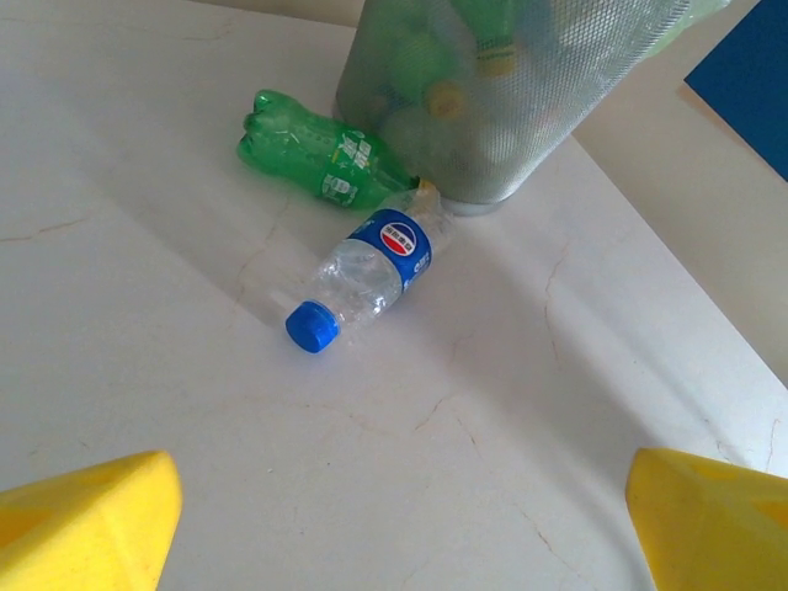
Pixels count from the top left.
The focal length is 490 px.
**For the blue cap near column 313, row 326 to reach the green bottle near column 321, row 154, which vertical direction in the image does it need to move?**
up

**In the camera image, which side of the blue cap near column 313, row 326 is the hand on: right or left?**
right

**jaws left of the green bottle near column 321, row 154?**
No

